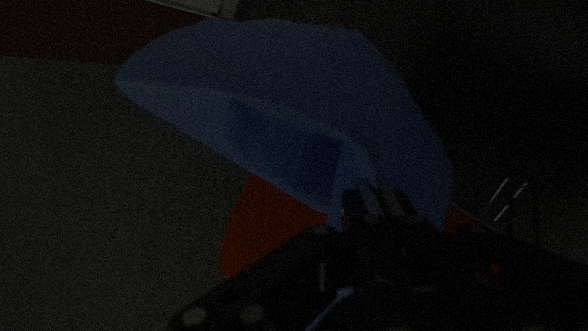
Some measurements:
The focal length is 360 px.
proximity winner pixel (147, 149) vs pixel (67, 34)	pixel (67, 34)
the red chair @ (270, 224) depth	74.0 cm
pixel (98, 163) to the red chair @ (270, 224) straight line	133.2 cm
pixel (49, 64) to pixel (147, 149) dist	74.9 cm
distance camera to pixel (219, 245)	144.8 cm
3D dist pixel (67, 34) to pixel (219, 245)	91.9 cm
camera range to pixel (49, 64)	178.5 cm
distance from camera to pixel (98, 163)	173.5 cm
